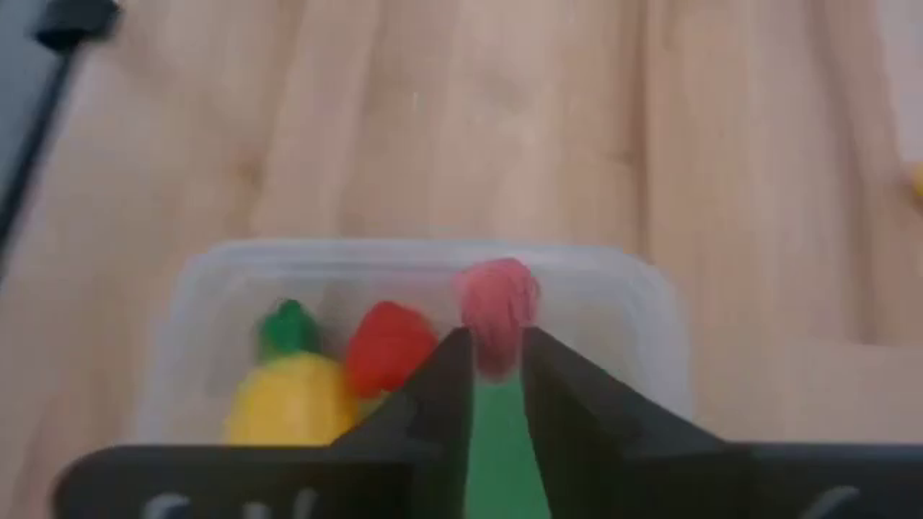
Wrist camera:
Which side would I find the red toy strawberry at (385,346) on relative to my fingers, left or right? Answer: left
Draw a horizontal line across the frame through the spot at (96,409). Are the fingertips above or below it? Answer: above
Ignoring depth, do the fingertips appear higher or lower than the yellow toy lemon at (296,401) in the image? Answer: higher
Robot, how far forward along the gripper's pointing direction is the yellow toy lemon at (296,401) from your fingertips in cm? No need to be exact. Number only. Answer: 3
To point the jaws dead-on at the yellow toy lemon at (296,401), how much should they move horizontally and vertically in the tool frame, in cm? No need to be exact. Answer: left by 6, down by 4
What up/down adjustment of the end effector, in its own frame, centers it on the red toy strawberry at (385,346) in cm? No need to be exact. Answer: down by 3
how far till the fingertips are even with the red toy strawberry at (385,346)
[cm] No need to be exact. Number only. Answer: 4
